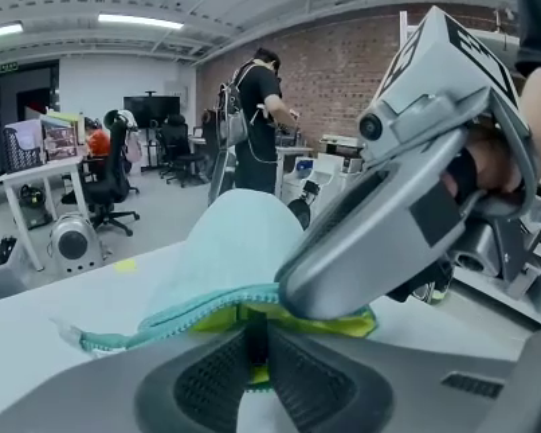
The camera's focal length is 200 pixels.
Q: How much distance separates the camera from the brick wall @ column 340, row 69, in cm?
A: about 206.0 cm
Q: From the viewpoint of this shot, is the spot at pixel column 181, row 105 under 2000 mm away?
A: no
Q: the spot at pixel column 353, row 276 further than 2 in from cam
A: yes
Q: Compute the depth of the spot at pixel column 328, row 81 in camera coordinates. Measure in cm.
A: about 220.8 cm
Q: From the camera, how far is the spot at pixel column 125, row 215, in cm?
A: about 178.7 cm
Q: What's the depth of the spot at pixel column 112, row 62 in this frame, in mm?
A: about 2769 mm
